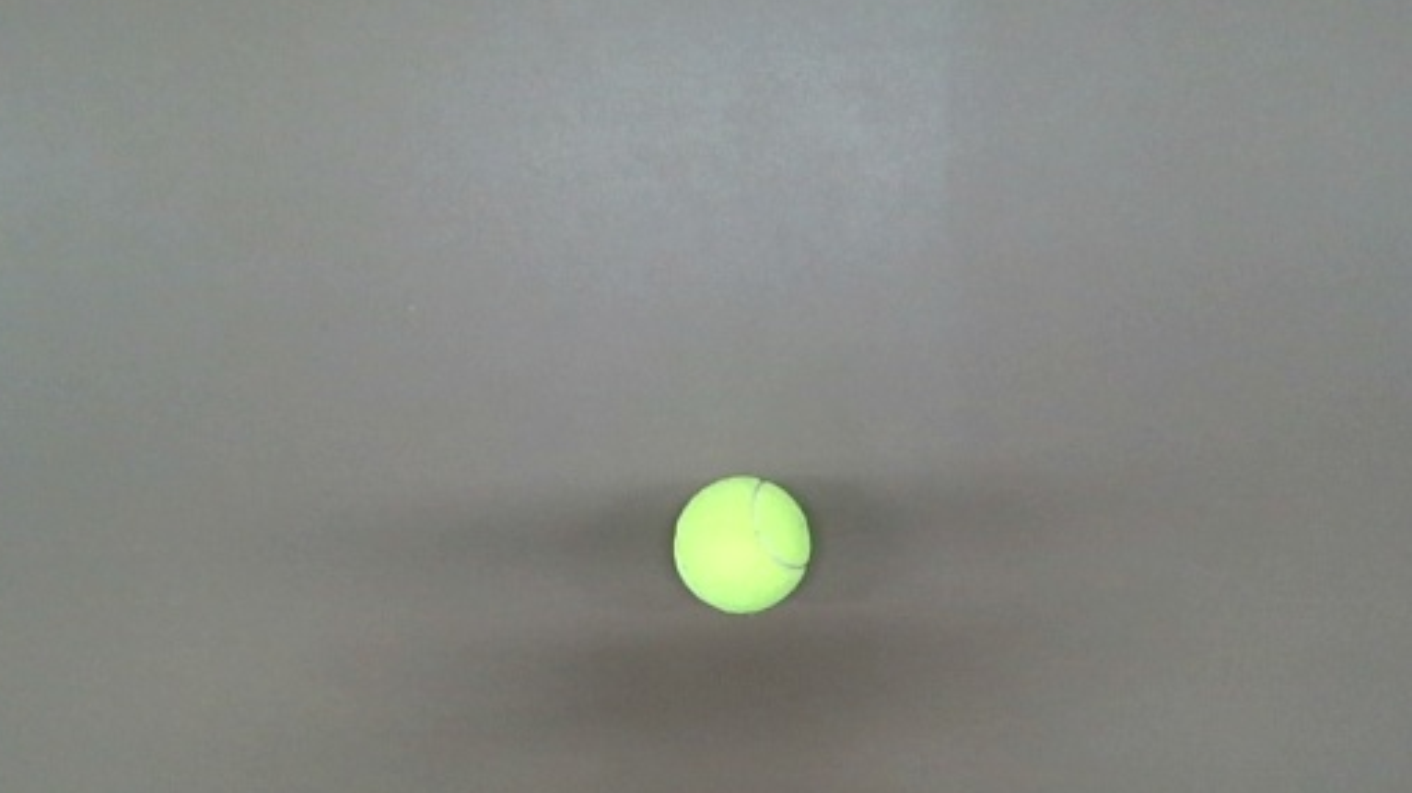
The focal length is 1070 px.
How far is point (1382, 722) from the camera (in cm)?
56.4
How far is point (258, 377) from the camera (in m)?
0.540
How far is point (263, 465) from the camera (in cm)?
54.8
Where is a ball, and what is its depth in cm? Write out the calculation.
Position in the image: (739, 548)
Edge pixels: (672, 545), (811, 545)
Size in the image = 811 - 672 = 139 px
Actual size ~ 6.4 cm
Distance from the camera = focal length * actual size / size in the image = 1070 * 6.4 / 139 = 49.3 cm
